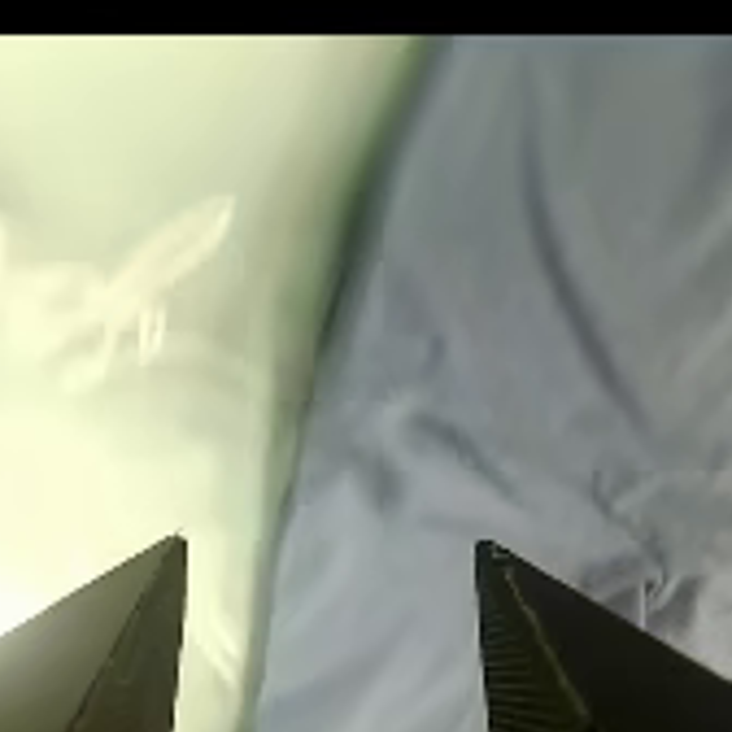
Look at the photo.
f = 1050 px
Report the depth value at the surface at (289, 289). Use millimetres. It's about 223 mm away.
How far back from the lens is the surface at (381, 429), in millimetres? That's 262 mm.
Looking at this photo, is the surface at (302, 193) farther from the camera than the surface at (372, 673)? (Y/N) N
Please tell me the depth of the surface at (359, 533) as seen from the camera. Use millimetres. Approximately 278 mm.
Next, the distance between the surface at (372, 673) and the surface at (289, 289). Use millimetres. Approximately 144 mm.
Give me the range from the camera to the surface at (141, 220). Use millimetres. I'd estimate 195 mm.
